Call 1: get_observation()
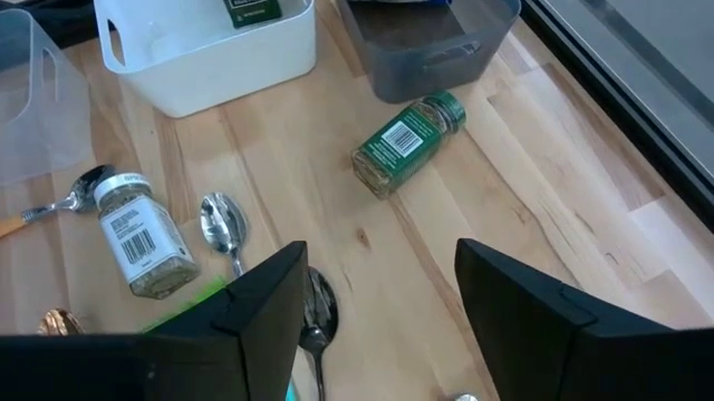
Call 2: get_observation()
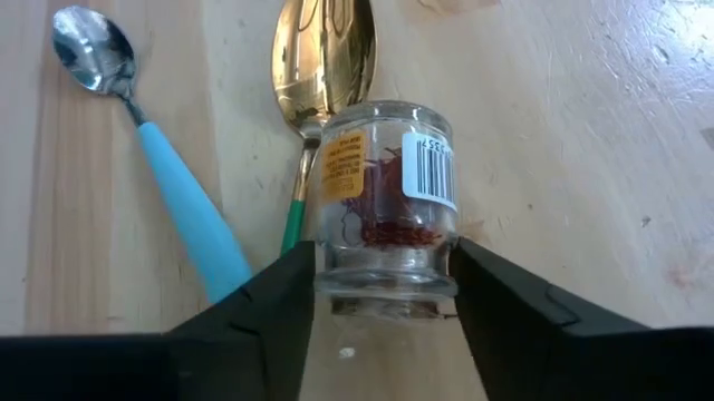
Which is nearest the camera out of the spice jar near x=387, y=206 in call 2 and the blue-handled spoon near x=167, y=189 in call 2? the spice jar
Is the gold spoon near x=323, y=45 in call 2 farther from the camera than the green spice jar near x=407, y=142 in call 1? no
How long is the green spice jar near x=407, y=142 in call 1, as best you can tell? 11.3 cm
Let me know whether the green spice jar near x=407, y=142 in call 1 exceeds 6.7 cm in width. no
